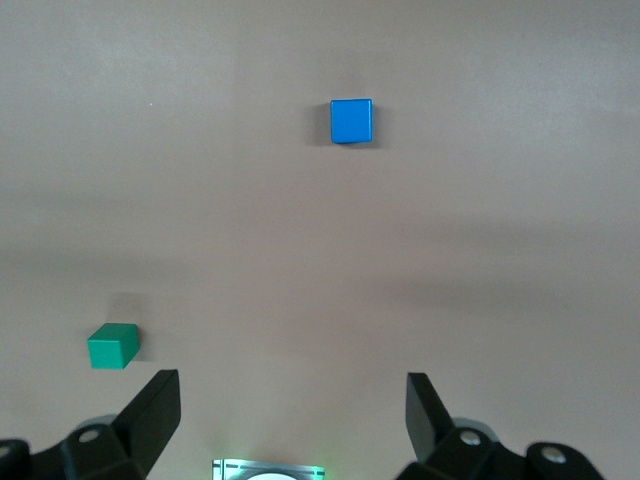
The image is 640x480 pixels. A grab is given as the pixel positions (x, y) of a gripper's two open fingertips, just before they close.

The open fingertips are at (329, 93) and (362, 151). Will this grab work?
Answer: Yes

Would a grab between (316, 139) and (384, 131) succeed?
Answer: Yes

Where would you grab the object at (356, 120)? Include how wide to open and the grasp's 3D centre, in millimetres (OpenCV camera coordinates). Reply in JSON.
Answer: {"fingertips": [[322, 122], [377, 121]], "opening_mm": 70, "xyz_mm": [35, -151, 490]}

